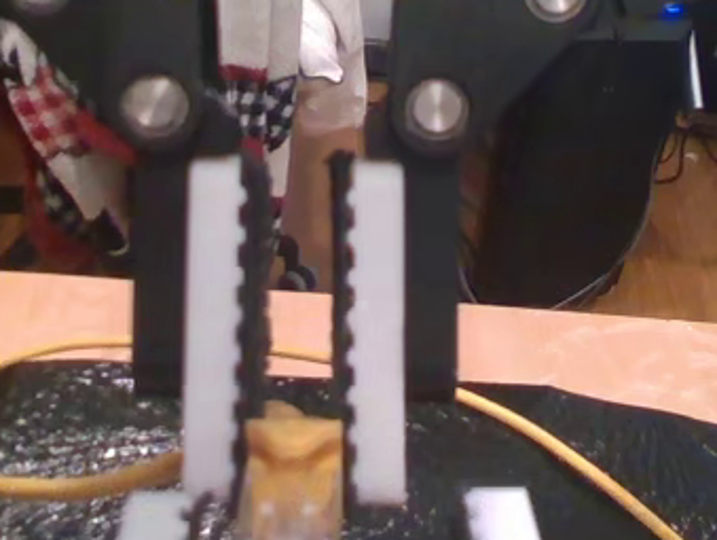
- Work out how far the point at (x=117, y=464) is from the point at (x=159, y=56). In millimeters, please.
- 403 mm
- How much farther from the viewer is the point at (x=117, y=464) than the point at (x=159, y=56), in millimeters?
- 383 mm
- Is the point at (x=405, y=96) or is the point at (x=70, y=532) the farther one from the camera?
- The point at (x=70, y=532)
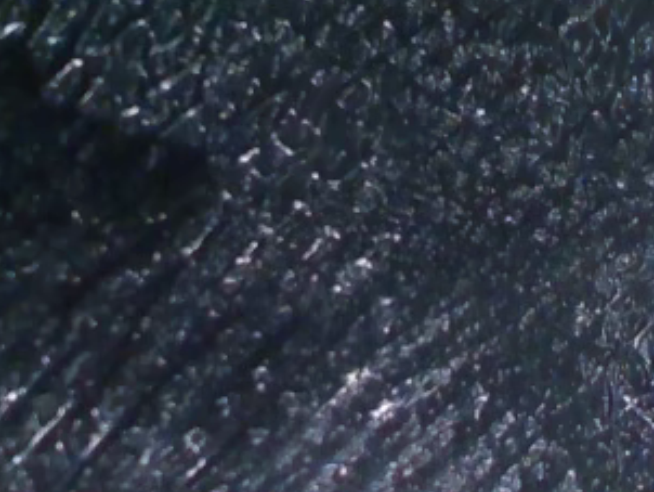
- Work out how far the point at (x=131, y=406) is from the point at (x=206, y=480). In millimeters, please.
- 21 mm
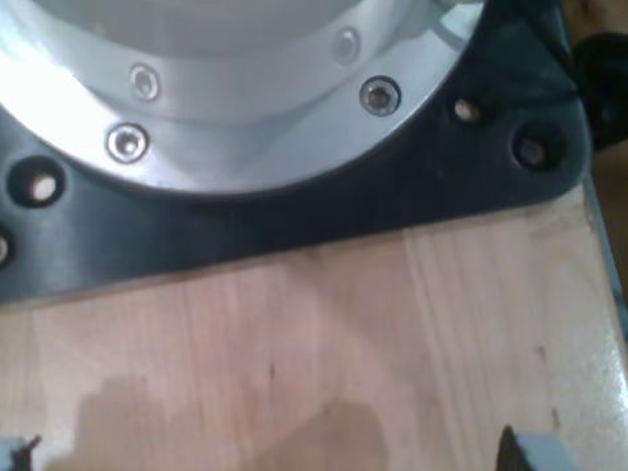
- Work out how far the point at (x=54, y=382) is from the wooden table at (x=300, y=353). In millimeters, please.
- 53 mm
